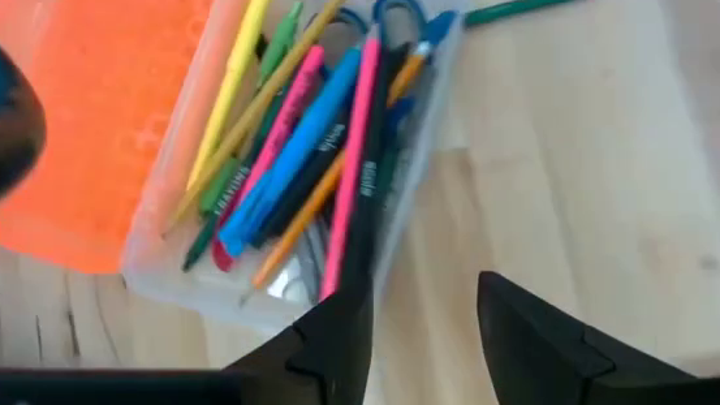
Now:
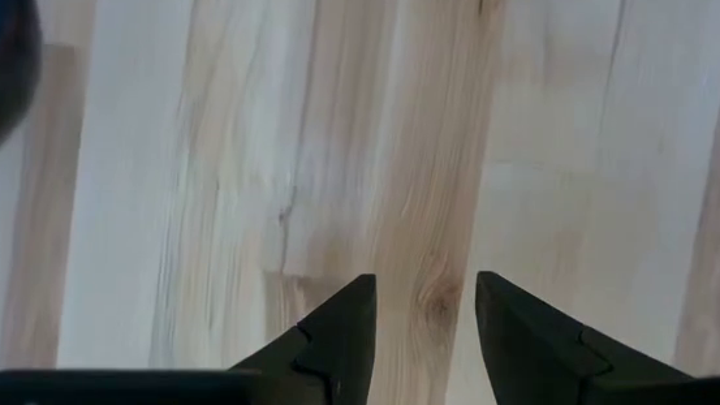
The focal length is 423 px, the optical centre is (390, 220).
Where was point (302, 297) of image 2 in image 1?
out of view
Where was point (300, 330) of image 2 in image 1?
on the gripper
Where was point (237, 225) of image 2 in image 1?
out of view
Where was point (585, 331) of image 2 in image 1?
on the gripper
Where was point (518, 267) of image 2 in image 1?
out of view
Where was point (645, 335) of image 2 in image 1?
out of view
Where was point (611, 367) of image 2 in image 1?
on the gripper
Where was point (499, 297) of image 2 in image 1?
on the gripper
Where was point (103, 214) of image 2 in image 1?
out of view
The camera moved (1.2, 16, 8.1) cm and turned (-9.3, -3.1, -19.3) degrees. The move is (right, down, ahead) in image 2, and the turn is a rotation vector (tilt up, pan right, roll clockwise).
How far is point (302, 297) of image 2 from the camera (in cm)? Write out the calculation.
Same point in image 1: out of view, so can't triangulate
Estimated depth ≈ 18.0 cm
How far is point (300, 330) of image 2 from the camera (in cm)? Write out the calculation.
Same point in image 1: it moves with the camera, so can't triangulate
Estimated depth ≈ 7.3 cm
